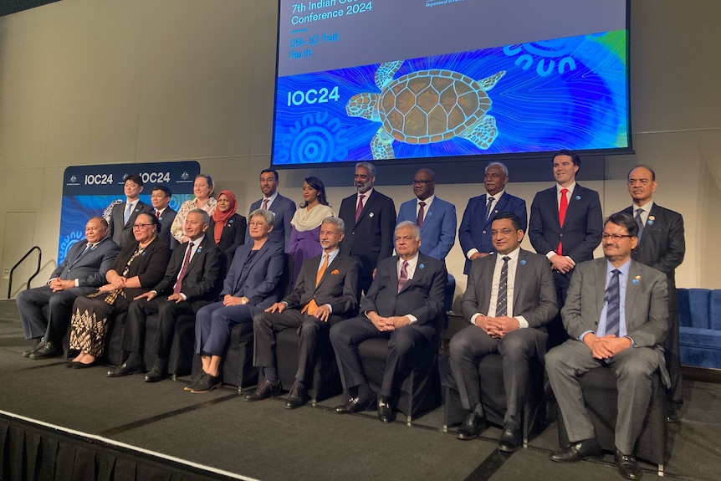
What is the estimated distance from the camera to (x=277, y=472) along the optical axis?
2143mm

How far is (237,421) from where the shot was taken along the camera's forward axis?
9.28ft

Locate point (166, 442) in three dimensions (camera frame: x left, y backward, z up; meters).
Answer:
(0.91, -2.45, -0.95)

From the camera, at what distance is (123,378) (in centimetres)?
372

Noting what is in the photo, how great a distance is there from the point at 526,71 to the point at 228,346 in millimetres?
3425

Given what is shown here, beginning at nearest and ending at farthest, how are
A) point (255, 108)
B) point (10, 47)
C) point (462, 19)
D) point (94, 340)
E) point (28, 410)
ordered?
1. point (28, 410)
2. point (94, 340)
3. point (462, 19)
4. point (255, 108)
5. point (10, 47)

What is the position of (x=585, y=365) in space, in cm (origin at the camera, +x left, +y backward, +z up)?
(-109, -250, -60)

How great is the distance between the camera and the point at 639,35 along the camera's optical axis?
191 inches

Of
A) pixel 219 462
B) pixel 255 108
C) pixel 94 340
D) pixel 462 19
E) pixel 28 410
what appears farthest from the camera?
pixel 255 108

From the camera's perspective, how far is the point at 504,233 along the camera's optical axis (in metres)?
3.01

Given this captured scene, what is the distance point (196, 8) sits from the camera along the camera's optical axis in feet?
24.3

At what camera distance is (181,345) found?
378 centimetres

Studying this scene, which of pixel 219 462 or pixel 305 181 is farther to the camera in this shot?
pixel 305 181

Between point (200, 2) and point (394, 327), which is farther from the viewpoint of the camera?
point (200, 2)

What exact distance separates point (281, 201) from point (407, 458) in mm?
2780

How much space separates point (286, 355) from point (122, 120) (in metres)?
6.12

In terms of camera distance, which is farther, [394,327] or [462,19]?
[462,19]

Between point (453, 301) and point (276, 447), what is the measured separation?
338cm

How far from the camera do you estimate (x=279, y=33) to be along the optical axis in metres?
5.91

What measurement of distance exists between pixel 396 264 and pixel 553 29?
2.70 m

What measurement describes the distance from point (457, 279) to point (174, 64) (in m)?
5.20

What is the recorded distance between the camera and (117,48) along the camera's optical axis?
8094mm

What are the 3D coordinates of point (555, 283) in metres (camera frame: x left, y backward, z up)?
(-1.26, -3.34, -0.27)
